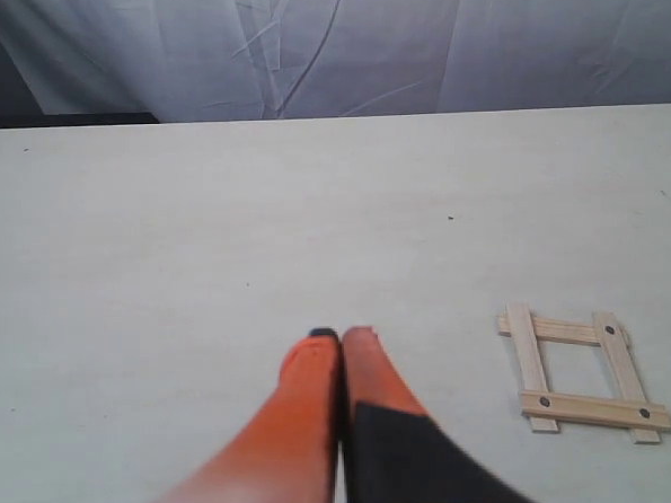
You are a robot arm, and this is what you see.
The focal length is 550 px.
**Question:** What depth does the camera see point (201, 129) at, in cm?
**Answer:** About 66.2 centimetres

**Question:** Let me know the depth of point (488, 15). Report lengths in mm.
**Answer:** About 755 millimetres

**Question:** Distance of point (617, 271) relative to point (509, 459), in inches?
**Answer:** About 9.6 inches

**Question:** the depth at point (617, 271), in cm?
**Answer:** About 54.9 centimetres

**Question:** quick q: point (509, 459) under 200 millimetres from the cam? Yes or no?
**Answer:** No

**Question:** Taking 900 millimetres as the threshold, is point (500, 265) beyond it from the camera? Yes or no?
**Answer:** No

